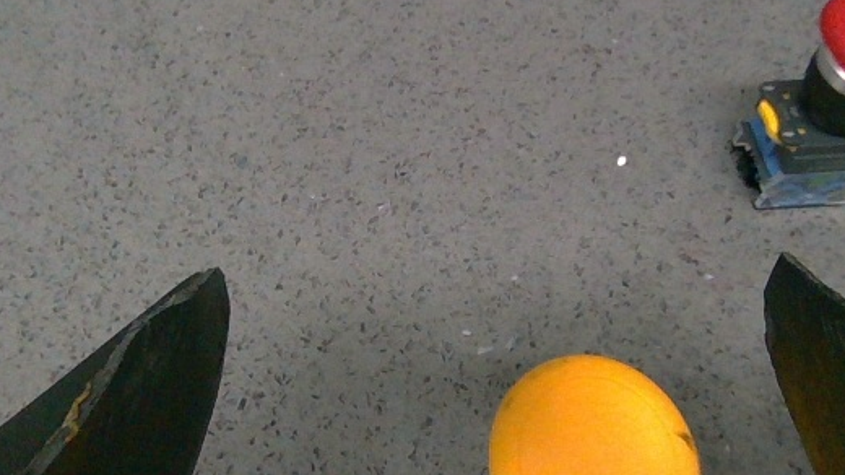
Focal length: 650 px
Which side of the fingers is the yellow button at (x=593, y=451) on, and how far over? Use millimeters. Roughly is fine. Use signs: + is right.
Answer: 20
How far into the scene is the yellow button at (x=593, y=451), counting from the camera? Use millimeters. Roughly is fine.
Answer: 116
